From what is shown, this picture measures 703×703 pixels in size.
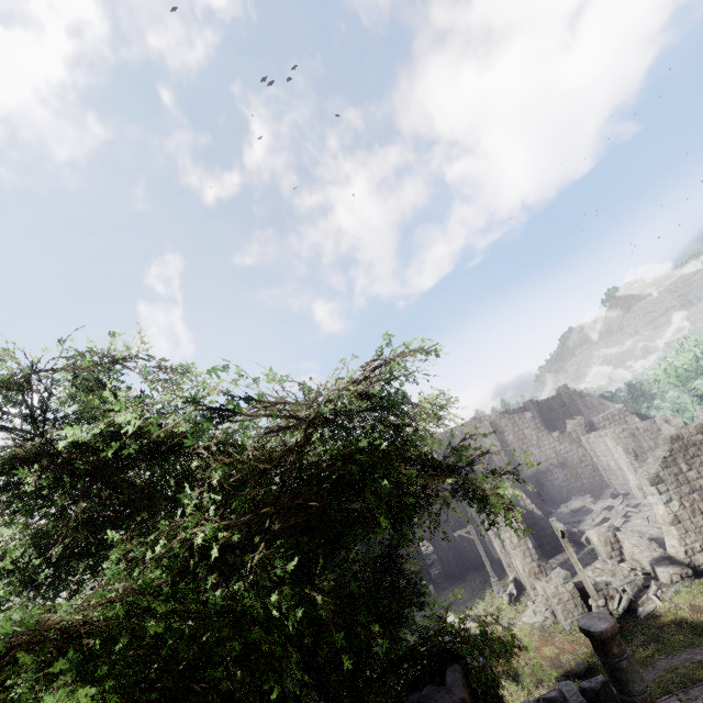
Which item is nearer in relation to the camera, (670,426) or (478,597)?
(478,597)

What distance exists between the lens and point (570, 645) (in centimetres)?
1581

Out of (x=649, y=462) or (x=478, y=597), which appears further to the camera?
(x=478, y=597)

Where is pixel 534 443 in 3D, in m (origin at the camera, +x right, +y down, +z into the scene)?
(19.89, 9.97, 38.22)

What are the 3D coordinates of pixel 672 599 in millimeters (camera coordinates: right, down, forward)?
(14418, 11115, 15773)

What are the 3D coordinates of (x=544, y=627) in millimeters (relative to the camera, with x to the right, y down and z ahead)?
(9880, 14159, 18016)

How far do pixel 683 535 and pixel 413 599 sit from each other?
20.4m

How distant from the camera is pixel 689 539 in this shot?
17500 mm

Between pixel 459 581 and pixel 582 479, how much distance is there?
1648 centimetres

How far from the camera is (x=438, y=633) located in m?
5.34

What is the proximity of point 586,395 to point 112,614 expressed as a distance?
5049cm

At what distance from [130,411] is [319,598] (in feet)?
9.42

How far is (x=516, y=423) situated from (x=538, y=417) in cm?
1044

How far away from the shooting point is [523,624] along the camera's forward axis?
19.2 meters

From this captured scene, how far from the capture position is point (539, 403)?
4822cm

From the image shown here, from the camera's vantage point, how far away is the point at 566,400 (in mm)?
47531

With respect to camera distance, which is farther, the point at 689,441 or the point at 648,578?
the point at 689,441

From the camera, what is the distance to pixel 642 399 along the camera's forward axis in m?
51.1

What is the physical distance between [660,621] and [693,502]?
6.49 m

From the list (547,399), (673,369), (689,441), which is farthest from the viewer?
(547,399)

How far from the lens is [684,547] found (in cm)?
1742

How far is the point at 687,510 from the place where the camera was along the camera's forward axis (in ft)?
58.7

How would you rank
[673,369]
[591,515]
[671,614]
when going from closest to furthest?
[671,614] → [591,515] → [673,369]
